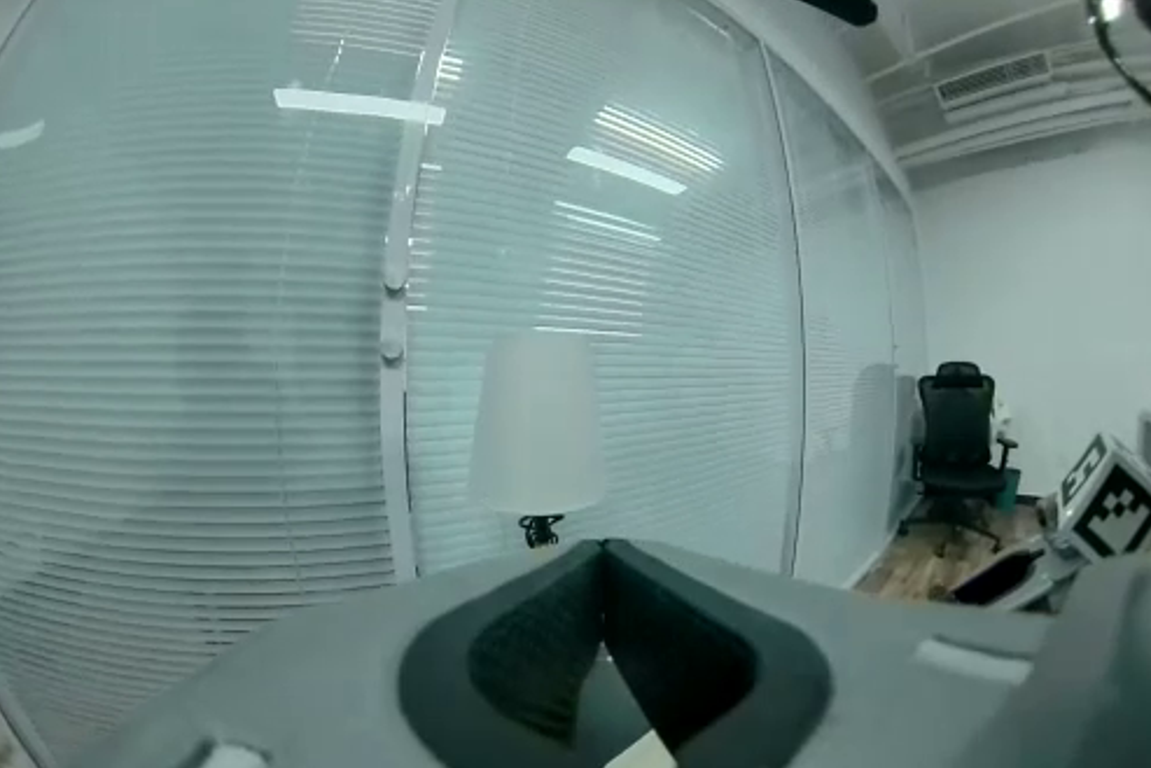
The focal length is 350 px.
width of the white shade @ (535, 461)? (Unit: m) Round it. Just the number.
0.12
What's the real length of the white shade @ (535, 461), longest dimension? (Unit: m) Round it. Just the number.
0.18
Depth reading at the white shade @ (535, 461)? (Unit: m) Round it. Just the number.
0.32
